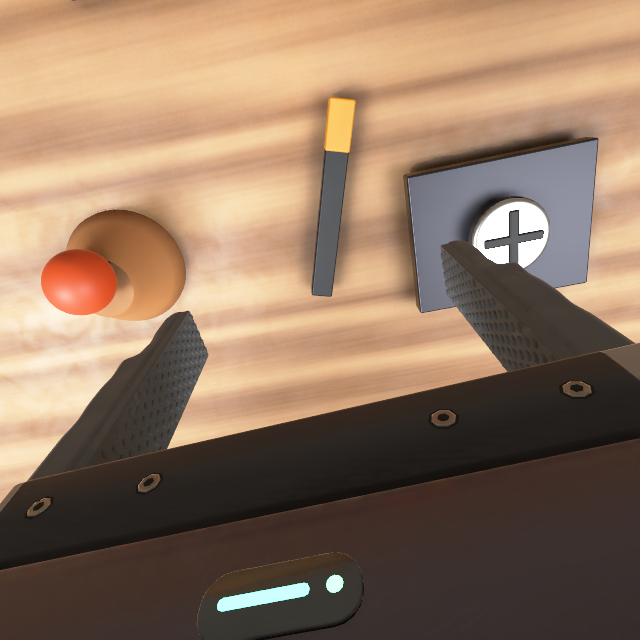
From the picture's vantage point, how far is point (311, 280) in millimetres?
421

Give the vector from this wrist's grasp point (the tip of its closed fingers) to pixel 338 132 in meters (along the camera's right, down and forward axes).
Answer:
(0.016, -0.145, 0.158)

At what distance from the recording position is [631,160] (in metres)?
0.381

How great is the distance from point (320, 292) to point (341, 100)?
16.4 cm

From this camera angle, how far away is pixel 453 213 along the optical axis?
0.370 m

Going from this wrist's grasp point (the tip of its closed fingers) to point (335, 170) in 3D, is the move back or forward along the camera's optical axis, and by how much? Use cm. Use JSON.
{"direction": "forward", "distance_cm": 17.1}

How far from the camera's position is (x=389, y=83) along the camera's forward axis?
350 mm

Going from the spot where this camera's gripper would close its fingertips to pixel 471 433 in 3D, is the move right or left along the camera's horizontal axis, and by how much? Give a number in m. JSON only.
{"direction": "right", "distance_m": 0.023}

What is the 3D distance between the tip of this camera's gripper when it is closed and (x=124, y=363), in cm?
8.1

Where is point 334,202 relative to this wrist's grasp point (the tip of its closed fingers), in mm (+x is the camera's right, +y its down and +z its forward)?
(13, -95, 182)

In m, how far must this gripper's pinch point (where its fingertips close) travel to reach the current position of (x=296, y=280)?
0.238

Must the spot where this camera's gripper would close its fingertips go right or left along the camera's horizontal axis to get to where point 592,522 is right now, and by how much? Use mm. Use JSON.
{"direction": "right", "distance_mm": 30}

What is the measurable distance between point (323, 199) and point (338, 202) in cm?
1.3

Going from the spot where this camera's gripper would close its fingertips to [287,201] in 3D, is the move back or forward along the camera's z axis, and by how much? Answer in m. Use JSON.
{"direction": "forward", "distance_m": 0.202}

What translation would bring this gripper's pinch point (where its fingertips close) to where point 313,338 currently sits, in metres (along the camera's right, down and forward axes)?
(-0.006, 0.027, 0.263)

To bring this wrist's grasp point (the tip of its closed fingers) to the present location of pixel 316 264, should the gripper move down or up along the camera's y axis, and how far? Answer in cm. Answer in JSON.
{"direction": "up", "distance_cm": 4.4}

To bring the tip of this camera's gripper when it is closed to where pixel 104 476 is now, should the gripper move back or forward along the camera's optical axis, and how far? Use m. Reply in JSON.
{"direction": "back", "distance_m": 0.109}

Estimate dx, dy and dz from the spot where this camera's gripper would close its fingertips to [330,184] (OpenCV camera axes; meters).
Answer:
(0.010, -0.108, 0.176)

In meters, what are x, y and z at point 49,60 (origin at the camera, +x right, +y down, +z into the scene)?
(-0.215, -0.206, 0.336)
